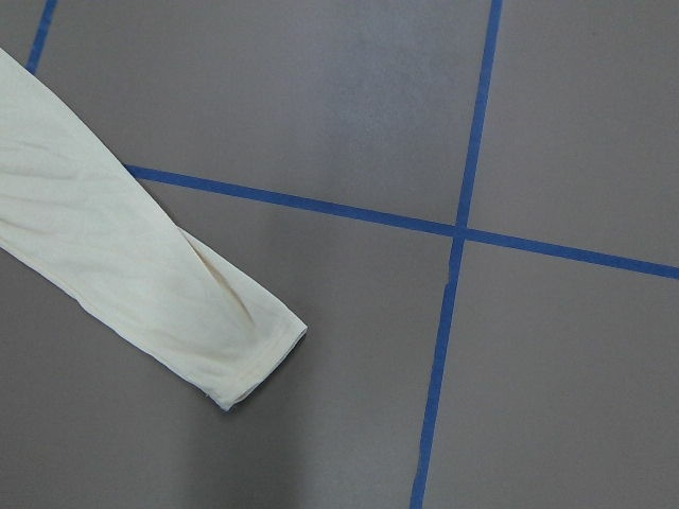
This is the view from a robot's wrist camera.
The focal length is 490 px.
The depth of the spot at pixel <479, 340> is 409 mm.
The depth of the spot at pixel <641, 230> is 424 mm.
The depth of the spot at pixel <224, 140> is 430 mm.
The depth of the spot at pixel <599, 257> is 420 mm.
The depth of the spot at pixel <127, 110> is 433 mm.
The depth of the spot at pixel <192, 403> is 401 mm.
